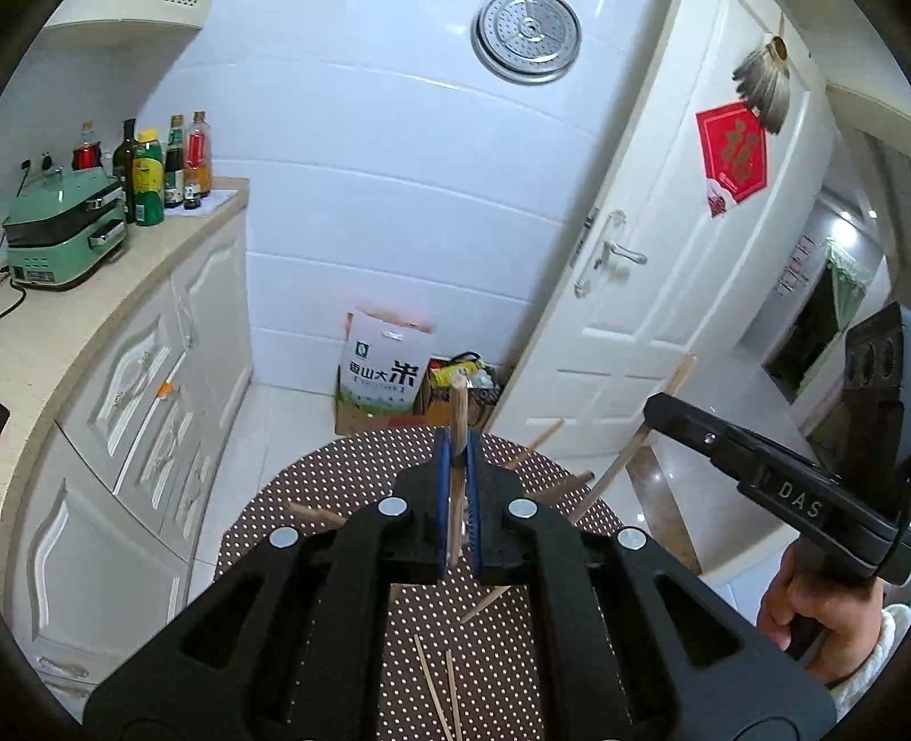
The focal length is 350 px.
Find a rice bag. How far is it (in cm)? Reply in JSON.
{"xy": [383, 371], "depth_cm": 104.5}
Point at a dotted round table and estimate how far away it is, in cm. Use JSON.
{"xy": [353, 473], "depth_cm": 40.8}
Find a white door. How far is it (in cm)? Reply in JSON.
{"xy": [672, 274], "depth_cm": 87.4}
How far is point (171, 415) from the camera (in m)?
0.58
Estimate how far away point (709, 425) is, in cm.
12.2
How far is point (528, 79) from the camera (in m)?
0.68
